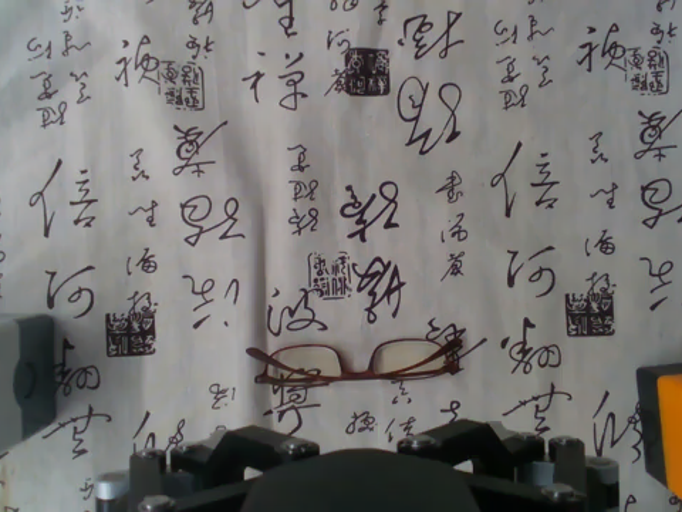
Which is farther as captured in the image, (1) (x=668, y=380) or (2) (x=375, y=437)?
(2) (x=375, y=437)

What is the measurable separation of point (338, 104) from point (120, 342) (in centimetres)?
21.1

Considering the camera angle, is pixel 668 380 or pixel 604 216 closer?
pixel 668 380

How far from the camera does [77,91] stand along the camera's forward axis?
1.401 ft

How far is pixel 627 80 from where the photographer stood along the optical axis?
1.376 ft

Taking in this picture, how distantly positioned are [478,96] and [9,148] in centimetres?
30.8

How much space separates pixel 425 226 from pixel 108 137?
21.5 centimetres

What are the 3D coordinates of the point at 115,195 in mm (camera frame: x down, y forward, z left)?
(-39, 427, 147)

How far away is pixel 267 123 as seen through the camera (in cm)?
42.3

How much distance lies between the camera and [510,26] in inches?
16.57

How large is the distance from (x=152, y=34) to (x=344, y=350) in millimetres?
241

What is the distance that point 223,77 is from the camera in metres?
0.42

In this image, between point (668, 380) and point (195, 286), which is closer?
point (668, 380)

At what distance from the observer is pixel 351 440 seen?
425 millimetres

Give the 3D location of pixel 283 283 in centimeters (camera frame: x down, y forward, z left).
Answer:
(1.8, 42.5, 3.8)

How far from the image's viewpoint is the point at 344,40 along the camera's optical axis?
1.385ft

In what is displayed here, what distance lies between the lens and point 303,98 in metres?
0.42

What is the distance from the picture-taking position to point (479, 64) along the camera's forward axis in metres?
0.42

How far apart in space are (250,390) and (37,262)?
0.16m

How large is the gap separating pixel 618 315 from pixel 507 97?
162mm

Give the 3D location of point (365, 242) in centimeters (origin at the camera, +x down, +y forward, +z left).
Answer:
(-0.9, 42.4, -1.7)
